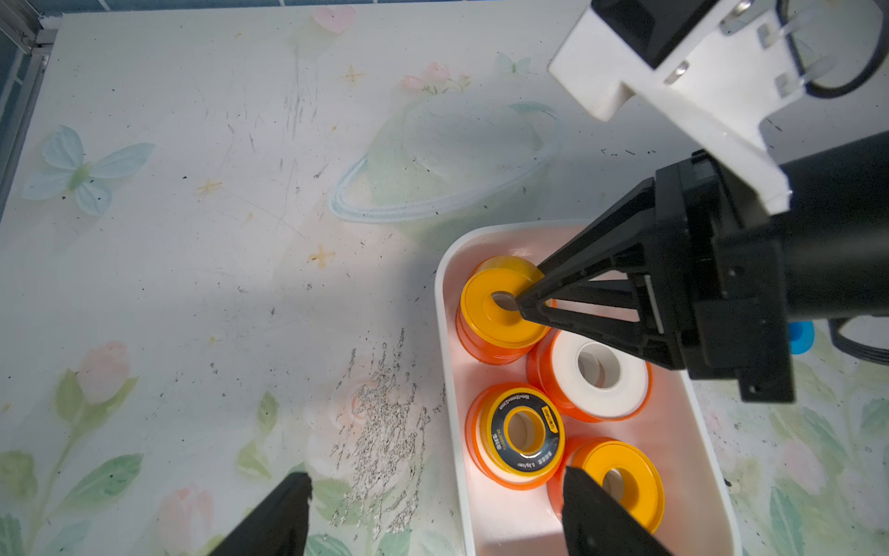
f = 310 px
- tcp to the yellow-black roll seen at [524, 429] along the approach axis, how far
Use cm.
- 9.8 cm.
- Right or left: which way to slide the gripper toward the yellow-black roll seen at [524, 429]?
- Right.
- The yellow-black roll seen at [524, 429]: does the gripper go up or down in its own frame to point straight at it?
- Down.
